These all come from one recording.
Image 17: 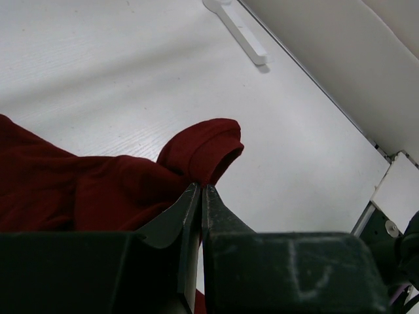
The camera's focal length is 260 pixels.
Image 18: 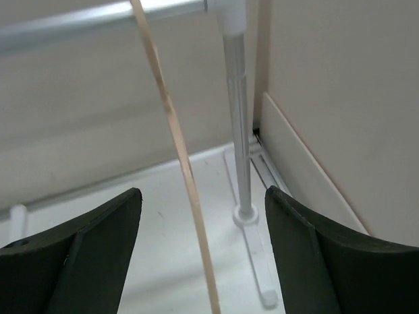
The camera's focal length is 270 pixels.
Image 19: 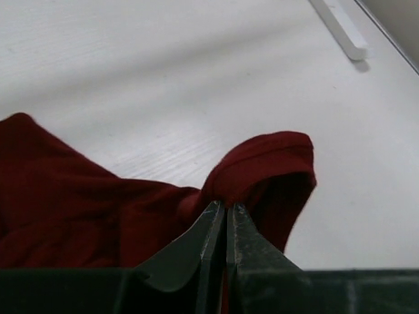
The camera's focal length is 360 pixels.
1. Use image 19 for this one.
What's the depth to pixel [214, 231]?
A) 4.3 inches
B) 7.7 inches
A) 4.3 inches
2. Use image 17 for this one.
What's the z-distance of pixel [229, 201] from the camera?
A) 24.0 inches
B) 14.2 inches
B) 14.2 inches
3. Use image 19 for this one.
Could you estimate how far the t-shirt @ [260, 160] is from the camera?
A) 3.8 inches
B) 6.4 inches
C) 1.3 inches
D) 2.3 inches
B) 6.4 inches
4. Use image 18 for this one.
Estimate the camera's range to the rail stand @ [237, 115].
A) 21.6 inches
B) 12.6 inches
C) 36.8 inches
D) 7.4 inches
B) 12.6 inches
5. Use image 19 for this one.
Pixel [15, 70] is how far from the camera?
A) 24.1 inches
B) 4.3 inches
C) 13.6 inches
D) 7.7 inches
C) 13.6 inches
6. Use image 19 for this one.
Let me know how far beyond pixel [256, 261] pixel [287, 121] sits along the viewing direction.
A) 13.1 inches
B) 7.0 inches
A) 13.1 inches
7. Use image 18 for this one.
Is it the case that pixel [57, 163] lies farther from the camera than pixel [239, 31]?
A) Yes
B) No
A) Yes
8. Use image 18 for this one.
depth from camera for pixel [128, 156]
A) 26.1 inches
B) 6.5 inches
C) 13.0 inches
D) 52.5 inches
A) 26.1 inches
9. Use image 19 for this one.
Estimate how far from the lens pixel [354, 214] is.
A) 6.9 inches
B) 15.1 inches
B) 15.1 inches
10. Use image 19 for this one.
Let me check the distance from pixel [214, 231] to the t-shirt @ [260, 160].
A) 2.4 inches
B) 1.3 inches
A) 2.4 inches
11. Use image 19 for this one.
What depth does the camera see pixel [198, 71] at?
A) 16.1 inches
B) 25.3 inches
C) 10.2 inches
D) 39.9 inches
A) 16.1 inches
